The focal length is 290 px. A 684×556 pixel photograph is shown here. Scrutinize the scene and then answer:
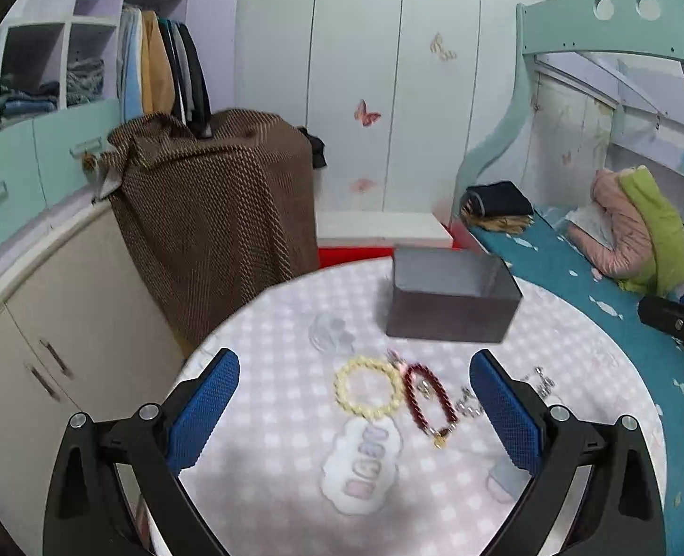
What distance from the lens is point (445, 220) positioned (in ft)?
4.87

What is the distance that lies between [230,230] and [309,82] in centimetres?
88.2

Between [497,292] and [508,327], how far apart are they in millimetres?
49

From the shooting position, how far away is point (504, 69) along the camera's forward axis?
0.99 metres

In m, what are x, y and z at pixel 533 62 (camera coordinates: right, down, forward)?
(0.960, -1.092, 0.912)

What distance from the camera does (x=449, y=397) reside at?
24.5 centimetres

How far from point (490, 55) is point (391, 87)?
564 millimetres

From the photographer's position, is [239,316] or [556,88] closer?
[239,316]

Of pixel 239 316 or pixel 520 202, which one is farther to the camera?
pixel 520 202

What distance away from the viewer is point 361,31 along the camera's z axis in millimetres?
941

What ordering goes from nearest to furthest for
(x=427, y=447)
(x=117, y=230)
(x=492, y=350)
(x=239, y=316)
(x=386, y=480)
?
1. (x=386, y=480)
2. (x=427, y=447)
3. (x=492, y=350)
4. (x=239, y=316)
5. (x=117, y=230)

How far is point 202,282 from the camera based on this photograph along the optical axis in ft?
2.48

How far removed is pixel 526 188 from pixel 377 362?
1590 millimetres

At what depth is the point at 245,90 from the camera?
107.2cm

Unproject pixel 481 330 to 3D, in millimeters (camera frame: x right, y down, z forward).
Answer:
(152, 58, 288)

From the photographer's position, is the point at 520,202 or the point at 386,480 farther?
the point at 520,202

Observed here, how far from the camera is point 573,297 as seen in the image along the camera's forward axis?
2.613ft

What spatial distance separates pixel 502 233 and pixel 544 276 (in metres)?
0.35

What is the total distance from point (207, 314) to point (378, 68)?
1219 millimetres

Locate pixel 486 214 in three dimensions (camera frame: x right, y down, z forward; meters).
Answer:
(0.646, -0.284, 1.158)

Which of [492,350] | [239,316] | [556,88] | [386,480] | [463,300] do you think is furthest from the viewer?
[556,88]

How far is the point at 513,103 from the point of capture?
1084mm

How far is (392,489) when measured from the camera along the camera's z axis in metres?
0.17
